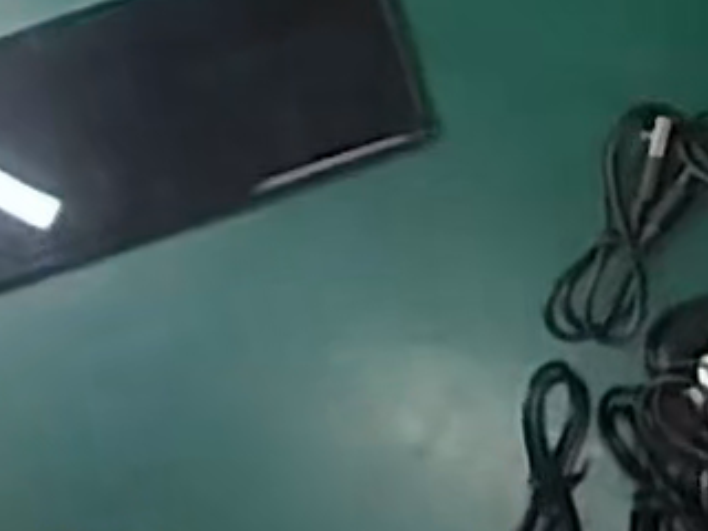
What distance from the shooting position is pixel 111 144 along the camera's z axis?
1.652 feet

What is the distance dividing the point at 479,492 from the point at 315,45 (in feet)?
0.49

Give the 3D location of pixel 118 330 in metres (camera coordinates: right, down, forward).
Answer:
(-0.076, 0.021, 0.506)

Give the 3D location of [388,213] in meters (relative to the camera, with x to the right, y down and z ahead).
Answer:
(0.011, -0.016, 0.495)

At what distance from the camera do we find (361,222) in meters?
0.50

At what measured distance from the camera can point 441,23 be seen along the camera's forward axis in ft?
1.64

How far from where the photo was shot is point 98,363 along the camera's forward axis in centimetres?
50.7

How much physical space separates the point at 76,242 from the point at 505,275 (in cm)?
13.8

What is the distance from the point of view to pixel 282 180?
501 mm

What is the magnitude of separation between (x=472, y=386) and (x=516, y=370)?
0.01 meters

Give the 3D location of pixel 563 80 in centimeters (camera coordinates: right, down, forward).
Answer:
(6.5, -5.8, 48.7)

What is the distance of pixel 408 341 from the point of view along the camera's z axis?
0.49m

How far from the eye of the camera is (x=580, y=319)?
0.48 m

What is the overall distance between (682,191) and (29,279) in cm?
20.8

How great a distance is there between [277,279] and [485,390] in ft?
0.25

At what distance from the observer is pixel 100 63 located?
50.0 cm

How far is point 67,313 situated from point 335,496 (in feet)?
0.34

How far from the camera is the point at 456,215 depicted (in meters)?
0.49
